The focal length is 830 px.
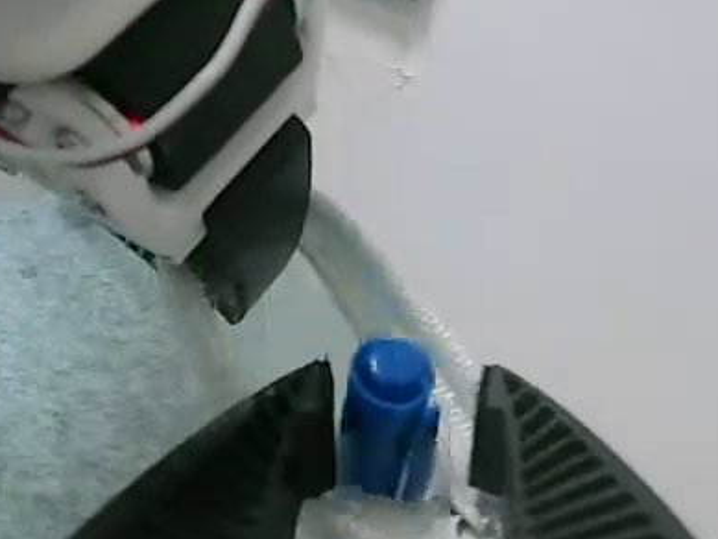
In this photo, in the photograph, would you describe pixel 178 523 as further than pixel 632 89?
No

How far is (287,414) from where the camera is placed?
11.6cm

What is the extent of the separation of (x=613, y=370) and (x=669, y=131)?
0.510 ft

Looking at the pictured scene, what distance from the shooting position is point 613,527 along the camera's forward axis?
0.303 ft

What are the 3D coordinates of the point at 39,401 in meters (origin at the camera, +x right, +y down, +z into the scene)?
(-0.161, 0.066, 0.436)

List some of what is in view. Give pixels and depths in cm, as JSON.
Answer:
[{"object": "blue-capped pen", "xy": [394, 414], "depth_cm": 12.4}]

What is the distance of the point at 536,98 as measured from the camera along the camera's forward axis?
55.6cm

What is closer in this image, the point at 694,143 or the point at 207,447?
the point at 207,447

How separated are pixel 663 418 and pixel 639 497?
44.6cm

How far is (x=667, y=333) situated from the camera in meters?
0.505

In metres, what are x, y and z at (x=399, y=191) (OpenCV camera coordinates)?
(0.032, -0.062, 0.652)

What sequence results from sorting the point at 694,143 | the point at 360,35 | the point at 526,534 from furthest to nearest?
the point at 360,35 → the point at 694,143 → the point at 526,534

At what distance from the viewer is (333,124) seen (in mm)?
697

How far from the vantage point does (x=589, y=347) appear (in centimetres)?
54.4

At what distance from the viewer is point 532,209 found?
1.860ft

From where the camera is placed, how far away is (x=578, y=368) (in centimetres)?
55.1

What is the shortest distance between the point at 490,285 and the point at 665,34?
0.211m
